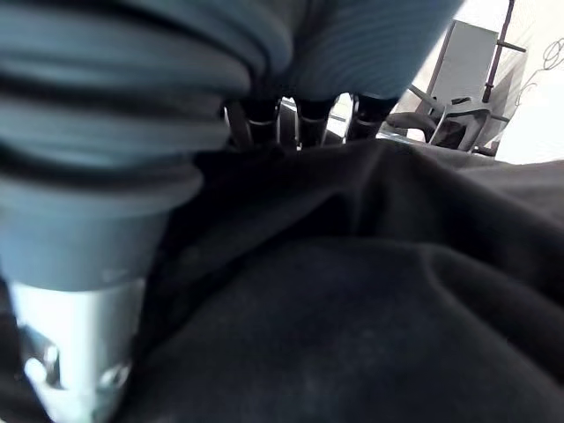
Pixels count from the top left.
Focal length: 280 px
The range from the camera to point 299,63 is 3.2 inches.
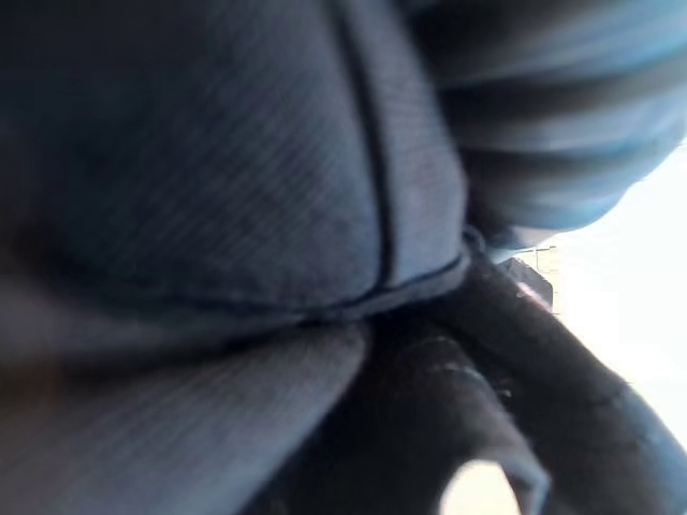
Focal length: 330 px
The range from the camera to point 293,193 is 1.9 inches.
